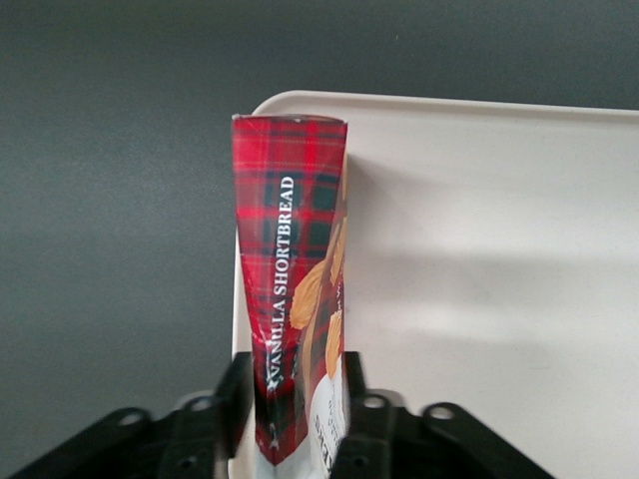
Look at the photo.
[request] camera view, up or down, to get the fingers pointed at the red cookie box near (290, 299)
[reply] up
